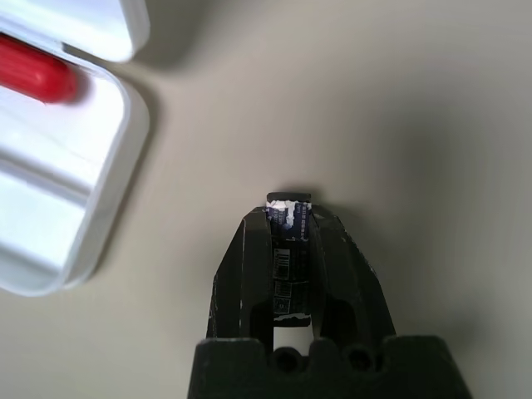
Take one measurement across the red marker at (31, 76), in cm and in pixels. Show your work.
Actual size ~ 1.6 cm
Edges: (25, 94), (42, 51)
Size in the image = sqrt((42 - 25)**2 + (94 - 51)**2) = 46 px
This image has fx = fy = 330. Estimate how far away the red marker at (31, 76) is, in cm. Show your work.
Depth = focal length * actual size / size in the image = 330 * 1.6 / 46 = 11.5 cm
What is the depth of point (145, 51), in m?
0.124
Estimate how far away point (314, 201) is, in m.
0.121
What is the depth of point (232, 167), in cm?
12.2
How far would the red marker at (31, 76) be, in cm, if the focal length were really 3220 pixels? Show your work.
Depth = focal length * actual size / size in the image = 3220 * 1.6 / 46 = 112.0 cm
